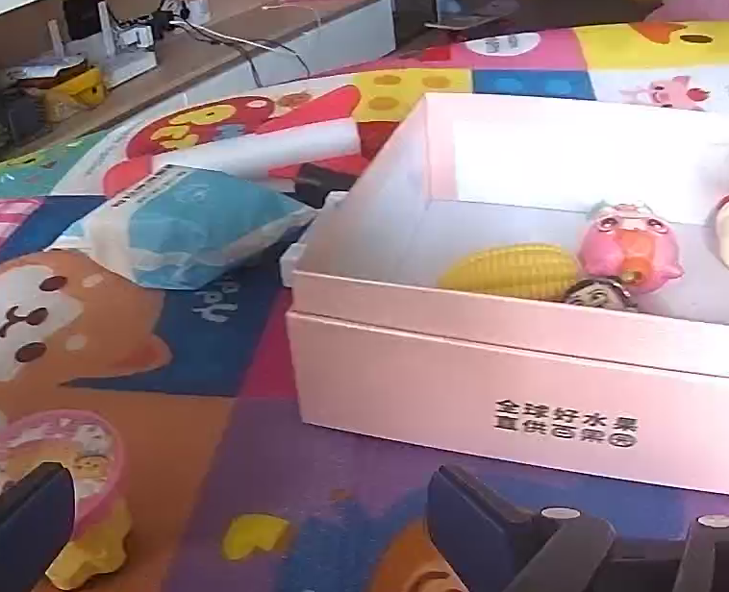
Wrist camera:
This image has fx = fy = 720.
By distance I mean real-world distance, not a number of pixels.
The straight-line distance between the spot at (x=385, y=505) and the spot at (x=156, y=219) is 18.4 cm.
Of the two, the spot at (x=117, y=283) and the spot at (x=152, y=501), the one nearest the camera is the spot at (x=152, y=501).
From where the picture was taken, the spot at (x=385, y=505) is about 23.8 cm away.
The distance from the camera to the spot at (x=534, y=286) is 30.1 cm.
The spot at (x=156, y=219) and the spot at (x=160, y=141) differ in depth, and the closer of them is the spot at (x=156, y=219).
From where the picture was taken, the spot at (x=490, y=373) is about 22.8 cm away.
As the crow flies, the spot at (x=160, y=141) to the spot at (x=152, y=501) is 34.8 cm.
